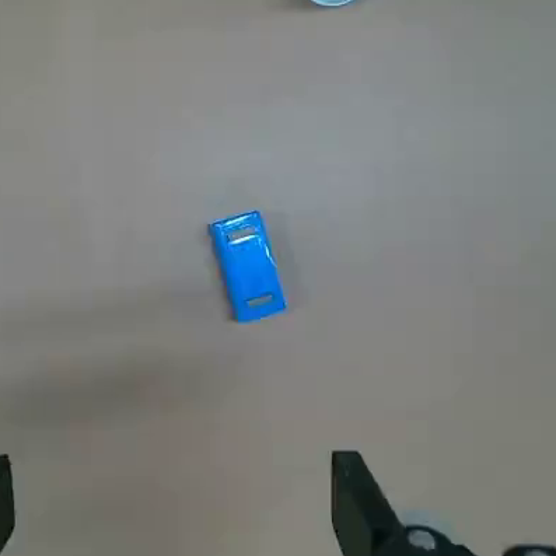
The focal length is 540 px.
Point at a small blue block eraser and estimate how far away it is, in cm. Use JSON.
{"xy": [240, 238], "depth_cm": 55.7}
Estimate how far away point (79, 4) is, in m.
0.57
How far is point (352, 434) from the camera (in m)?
0.60
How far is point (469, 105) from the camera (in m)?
0.58
